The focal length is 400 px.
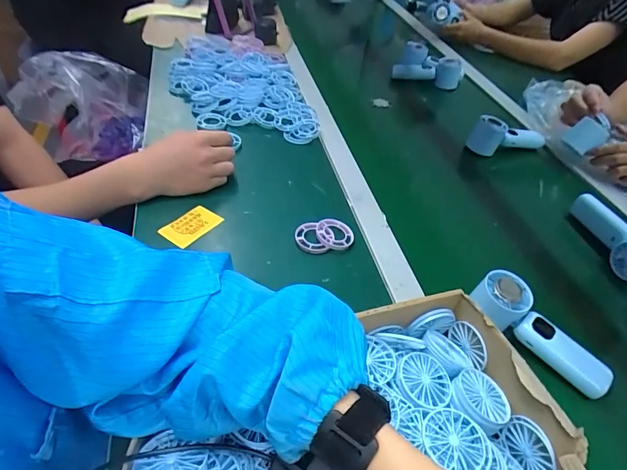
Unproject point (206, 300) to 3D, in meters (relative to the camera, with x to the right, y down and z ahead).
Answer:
(-0.075, 0.046, 0.285)

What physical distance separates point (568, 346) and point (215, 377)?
14.73 inches

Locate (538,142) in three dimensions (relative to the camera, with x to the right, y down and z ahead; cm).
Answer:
(43.4, -17.8, 77.9)

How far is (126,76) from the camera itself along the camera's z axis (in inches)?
38.85

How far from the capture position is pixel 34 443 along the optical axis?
0.253 metres

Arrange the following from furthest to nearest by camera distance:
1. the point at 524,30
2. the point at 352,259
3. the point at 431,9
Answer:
the point at 524,30 > the point at 431,9 > the point at 352,259

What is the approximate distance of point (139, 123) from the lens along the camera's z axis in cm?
107.2

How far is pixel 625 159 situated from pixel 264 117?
0.616m

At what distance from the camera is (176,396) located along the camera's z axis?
25.5 cm

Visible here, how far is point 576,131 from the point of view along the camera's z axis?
75.1 centimetres

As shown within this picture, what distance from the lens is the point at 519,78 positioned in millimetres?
1130

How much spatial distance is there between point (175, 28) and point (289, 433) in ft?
3.185

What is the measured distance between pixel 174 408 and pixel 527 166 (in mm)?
782

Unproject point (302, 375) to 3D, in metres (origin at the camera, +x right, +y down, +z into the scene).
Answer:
(-0.007, 0.085, 0.245)

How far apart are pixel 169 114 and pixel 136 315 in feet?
1.765

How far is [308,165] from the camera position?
0.654m

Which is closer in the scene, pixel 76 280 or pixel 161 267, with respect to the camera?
pixel 76 280

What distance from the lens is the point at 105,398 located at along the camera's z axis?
0.854ft

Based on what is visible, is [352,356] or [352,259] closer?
[352,356]

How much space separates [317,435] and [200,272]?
0.136 m

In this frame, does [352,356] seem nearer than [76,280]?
No

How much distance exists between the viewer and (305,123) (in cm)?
71.5

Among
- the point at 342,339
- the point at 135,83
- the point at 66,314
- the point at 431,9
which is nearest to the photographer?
the point at 66,314
